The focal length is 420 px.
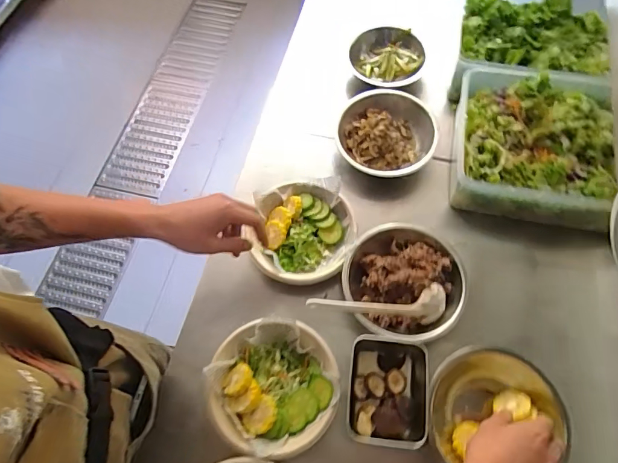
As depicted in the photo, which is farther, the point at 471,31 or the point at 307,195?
the point at 471,31

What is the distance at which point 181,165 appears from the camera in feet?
5.346

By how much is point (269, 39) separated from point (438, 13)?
3.081 ft

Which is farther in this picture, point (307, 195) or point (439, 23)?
point (439, 23)

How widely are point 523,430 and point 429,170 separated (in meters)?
0.476

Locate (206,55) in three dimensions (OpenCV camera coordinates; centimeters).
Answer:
(-43.0, -74.2, 177.8)

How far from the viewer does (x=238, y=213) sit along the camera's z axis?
1.731 feet

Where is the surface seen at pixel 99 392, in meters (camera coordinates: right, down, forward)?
(-0.225, 0.174, 0.456)

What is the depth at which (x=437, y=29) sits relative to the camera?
3.833 feet

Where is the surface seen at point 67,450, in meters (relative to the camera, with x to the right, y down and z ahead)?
(-0.202, 0.183, 0.354)

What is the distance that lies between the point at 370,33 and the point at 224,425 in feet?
2.447

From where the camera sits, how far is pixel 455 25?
1.155 metres

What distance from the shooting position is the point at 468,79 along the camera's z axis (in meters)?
0.721

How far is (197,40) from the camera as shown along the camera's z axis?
1804 millimetres

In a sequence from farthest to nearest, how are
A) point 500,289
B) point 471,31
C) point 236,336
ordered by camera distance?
point 471,31
point 500,289
point 236,336

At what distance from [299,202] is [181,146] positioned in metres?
1.075

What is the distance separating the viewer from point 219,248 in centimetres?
53.4

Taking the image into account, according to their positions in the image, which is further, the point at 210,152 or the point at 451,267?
the point at 210,152

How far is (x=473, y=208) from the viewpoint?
2.363 ft

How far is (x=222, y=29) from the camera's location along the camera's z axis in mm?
1814

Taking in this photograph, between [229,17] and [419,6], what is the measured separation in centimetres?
97.8

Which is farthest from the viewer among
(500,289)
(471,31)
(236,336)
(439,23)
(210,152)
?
(210,152)

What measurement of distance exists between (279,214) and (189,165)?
103.4cm
